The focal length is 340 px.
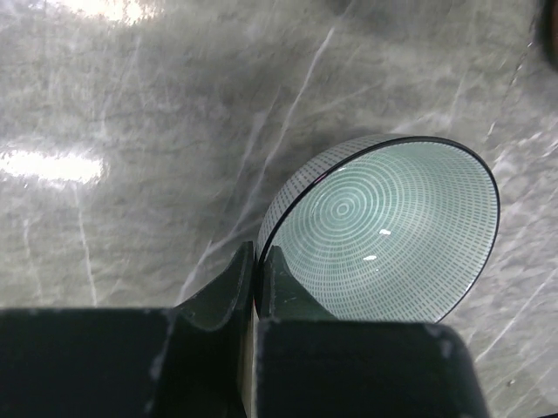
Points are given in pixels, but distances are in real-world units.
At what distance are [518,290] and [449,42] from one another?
0.737 ft

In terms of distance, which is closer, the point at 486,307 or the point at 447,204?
the point at 447,204

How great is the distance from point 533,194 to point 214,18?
0.807 feet

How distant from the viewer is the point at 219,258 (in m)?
0.18

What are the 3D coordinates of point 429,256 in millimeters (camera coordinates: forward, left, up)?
(175, -78, -23)

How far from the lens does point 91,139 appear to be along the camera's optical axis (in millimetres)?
143

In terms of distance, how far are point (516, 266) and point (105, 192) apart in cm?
30.2

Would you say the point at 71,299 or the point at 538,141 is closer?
the point at 71,299

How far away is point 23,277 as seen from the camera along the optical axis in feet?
0.51

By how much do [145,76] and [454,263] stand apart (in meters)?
0.17

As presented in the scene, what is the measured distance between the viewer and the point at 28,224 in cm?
14.8

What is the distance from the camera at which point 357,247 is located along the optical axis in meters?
0.19

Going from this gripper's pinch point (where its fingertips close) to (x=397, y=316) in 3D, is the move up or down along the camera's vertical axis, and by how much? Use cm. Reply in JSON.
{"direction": "down", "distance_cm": 3.6}

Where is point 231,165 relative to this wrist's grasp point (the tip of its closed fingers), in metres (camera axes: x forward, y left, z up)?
(0.017, 0.017, 0.040)

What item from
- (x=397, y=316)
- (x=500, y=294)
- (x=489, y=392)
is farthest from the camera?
(x=489, y=392)

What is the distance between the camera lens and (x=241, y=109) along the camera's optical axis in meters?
0.16

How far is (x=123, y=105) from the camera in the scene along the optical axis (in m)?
0.14

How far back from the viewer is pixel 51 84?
0.430 ft

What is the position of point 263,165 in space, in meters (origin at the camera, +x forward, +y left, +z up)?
(0.172, 0.007, 0.023)

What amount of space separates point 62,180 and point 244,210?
83 millimetres

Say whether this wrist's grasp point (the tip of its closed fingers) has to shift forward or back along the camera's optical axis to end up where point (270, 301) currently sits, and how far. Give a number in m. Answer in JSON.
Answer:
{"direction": "back", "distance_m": 0.065}

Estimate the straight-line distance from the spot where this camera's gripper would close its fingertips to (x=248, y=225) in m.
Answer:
0.04

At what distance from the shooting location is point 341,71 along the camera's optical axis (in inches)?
6.49

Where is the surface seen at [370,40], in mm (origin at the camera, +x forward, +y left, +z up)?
(163, -45, 82)

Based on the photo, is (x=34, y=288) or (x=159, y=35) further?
(x=34, y=288)

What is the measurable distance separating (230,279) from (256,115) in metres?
0.09

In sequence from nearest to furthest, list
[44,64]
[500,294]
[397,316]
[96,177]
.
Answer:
[44,64] < [96,177] < [397,316] < [500,294]
